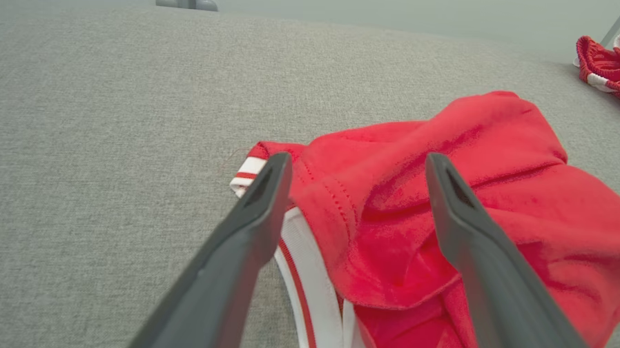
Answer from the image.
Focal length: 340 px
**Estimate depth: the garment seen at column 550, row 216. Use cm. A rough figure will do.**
15

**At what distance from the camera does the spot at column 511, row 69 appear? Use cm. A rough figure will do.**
34

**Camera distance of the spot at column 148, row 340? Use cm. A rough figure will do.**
6

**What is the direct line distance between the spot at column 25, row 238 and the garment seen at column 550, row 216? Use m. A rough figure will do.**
0.26

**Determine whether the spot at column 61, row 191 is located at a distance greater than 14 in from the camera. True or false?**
false

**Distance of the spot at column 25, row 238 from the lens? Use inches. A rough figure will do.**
7

